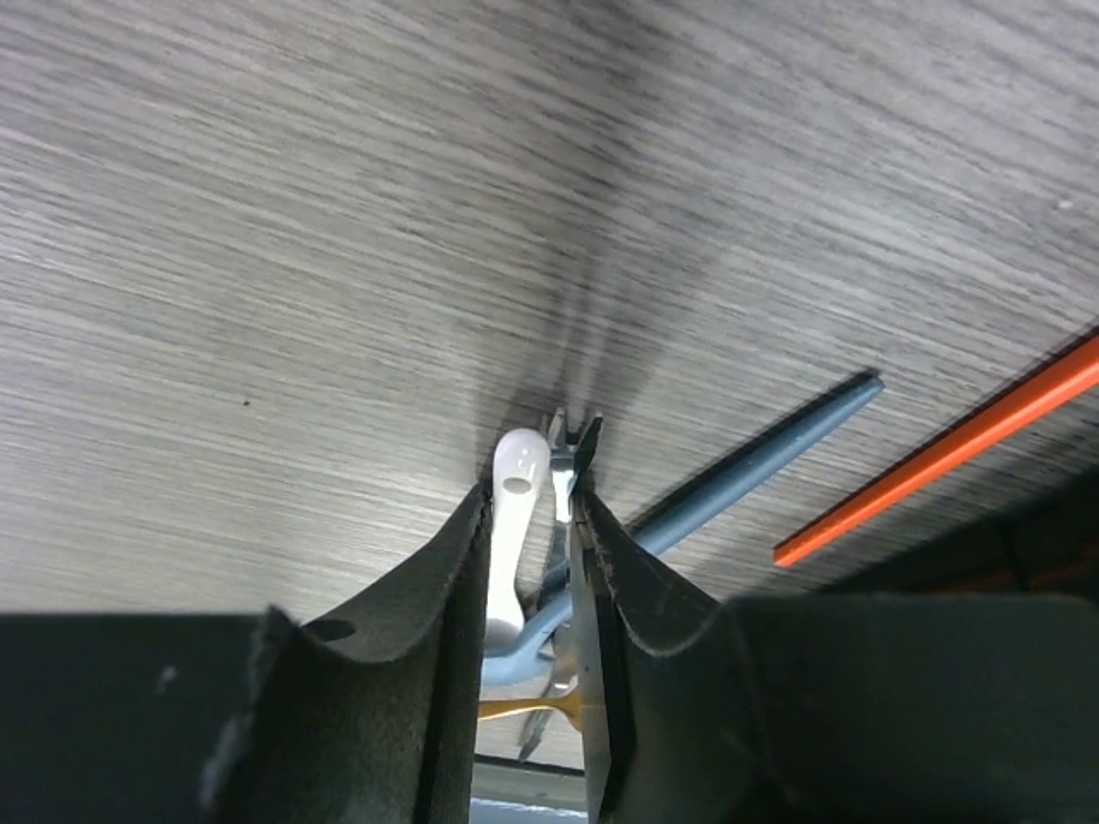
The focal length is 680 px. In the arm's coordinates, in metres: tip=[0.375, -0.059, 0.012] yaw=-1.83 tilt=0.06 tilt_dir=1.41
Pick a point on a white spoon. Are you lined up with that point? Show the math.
White spoon: pixel (521, 462)
Going straight down, the gripper lands at: (535, 498)
Gap right in the picture ≈ -0.003 m
Gap up in the picture ≈ 0.019 m
Picture right, in the arm's axes = (cos(yaw), sin(yaw)) = (cos(-1.83), sin(-1.83)) = (-0.256, -0.967)
Picture up, in the arm's axes = (-sin(yaw), cos(yaw)) = (0.967, -0.256)
Move = gap right × picture right + gap up × picture up = -0.003 × (-0.256, -0.967) + 0.019 × (0.967, -0.256) = (0.019, -0.002) m
Target = tip + move = (0.375, -0.059) + (0.019, -0.002) = (0.394, -0.061) m
Distance to move = √(0.019² + (-0.002)²) = 0.019 m
Lined up (within 0.02 m)? 0.019 < 0.02, so yes
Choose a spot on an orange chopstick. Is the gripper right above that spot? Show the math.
Orange chopstick: pixel (1070, 376)
Going straight down, the gripper lands at: (535, 498)
Gap right in the picture ≈ 0.083 m
Gap up in the picture ≈ 0.052 m
Picture right, in the arm's axes = (cos(yaw), sin(yaw)) = (cos(-1.83), sin(-1.83)) = (-0.256, -0.967)
Picture up, in the arm's axes = (-sin(yaw), cos(yaw)) = (0.967, -0.256)
Move = gap right × picture right + gap up × picture up = 0.083 × (-0.256, -0.967) + 0.052 × (0.967, -0.256) = (0.029, -0.094) m
Target = tip + move = (0.375, -0.059) + (0.029, -0.094) = (0.404, -0.153) m
Distance to move = √(0.029² + (-0.094)²) = 0.098 m
Lined up (within 0.02 m)? 0.098 ≥ 0.02, so no
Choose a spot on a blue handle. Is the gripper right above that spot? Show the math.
Blue handle: pixel (512, 665)
Going straight down, the gripper lands at: (535, 498)
Gap right in the picture ≈ -0.008 m
Gap up in the picture ≈ -0.083 m
Picture right, in the arm's axes = (cos(yaw), sin(yaw)) = (cos(-1.83), sin(-1.83)) = (-0.256, -0.967)
Picture up, in the arm's axes = (-sin(yaw), cos(yaw)) = (0.967, -0.256)
Move = gap right × picture right + gap up × picture up = -0.008 × (-0.256, -0.967) + (-0.083) × (0.967, -0.256) = (-0.078, 0.029) m
Target = tip + move = (0.375, -0.059) + (-0.078, 0.029) = (0.297, -0.030) m
Distance to move = √((-0.078)² + 0.029²) = 0.083 m
Lined up (within 0.02 m)? 0.083 ≥ 0.02, so no
